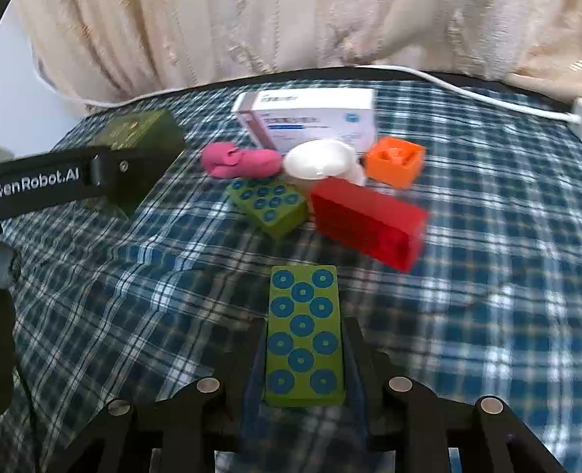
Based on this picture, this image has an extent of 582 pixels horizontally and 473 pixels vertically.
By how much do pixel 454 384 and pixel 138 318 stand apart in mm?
181

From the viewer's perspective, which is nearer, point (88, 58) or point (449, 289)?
point (449, 289)

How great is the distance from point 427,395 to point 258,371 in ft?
0.17

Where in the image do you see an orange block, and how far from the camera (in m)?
[395,161], 0.194 m

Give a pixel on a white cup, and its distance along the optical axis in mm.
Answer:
(320, 161), 209 mm

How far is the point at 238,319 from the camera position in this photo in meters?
0.16

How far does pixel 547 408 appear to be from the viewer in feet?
0.29

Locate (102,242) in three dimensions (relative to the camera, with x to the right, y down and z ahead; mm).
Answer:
(-167, 4, 234)

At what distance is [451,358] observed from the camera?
0.395 ft

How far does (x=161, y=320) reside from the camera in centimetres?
16.8

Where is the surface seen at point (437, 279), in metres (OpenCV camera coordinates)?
(0.079, 0.023, 0.151)

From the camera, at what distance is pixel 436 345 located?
127mm

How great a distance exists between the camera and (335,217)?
0.17m

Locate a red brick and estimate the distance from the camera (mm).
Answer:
[370,221], 150 mm

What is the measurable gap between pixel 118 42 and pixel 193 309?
525 millimetres

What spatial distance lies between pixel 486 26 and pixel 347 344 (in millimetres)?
344

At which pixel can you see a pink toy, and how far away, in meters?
(241, 161), 0.202 meters

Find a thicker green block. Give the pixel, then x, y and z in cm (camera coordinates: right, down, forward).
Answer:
[268, 204], at (-1.4, -2.1, 19.5)

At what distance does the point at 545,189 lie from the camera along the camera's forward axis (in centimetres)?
17.4

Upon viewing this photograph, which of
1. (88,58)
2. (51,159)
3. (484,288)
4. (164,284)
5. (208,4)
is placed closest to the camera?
(51,159)

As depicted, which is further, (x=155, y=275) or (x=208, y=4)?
(x=208, y=4)

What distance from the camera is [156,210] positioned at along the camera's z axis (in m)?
0.25

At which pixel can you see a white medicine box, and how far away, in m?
(311,117), 0.199 m
